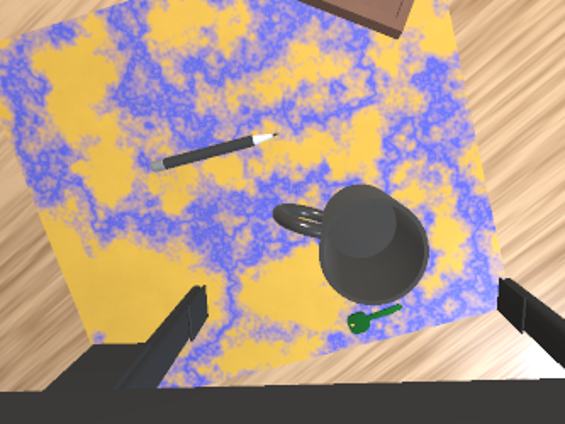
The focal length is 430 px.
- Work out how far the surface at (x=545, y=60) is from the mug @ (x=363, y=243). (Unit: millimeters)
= 209
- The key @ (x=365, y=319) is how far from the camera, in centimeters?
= 37.4
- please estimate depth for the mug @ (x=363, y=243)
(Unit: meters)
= 0.365
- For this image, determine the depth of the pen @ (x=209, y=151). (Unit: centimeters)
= 36.3
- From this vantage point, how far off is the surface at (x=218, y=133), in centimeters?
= 37.0
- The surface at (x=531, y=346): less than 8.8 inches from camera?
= no
